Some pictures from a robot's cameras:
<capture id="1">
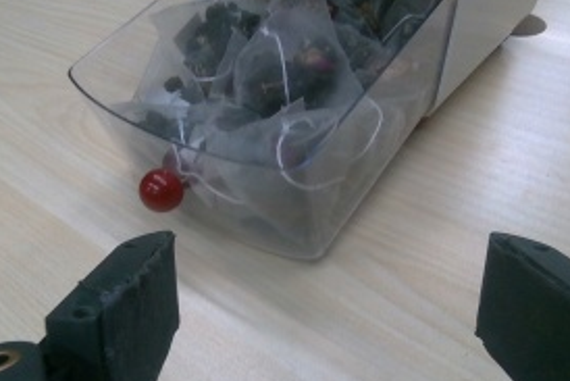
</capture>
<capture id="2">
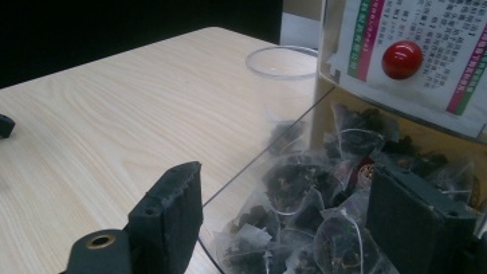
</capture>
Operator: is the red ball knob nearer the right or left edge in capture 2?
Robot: right
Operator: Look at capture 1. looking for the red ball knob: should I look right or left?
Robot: left
